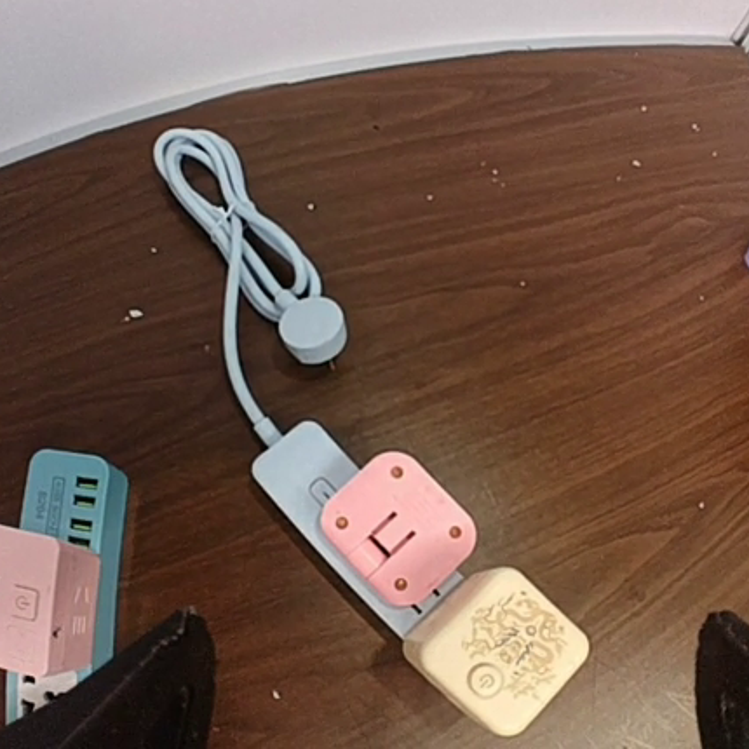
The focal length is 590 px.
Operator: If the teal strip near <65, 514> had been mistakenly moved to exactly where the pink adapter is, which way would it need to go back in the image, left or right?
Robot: Left.
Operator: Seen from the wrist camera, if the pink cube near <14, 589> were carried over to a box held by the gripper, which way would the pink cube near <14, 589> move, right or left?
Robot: Right.
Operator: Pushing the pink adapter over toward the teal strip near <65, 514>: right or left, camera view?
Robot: Left.
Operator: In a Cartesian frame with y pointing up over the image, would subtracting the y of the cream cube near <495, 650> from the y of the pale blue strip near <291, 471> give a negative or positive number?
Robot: Positive.
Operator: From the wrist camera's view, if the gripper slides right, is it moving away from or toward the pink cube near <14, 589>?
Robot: Away from.
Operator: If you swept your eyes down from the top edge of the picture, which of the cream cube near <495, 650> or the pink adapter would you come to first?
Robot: The pink adapter.
